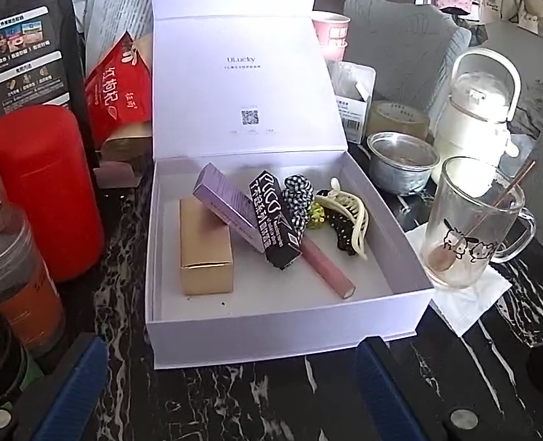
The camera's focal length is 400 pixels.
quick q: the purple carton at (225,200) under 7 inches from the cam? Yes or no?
no
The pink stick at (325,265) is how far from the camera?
14.3 inches
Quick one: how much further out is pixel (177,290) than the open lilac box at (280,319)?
2.8 inches
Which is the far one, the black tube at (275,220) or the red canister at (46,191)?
the black tube
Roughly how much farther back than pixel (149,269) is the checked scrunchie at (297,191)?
3.9 inches
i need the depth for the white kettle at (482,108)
16.2 inches
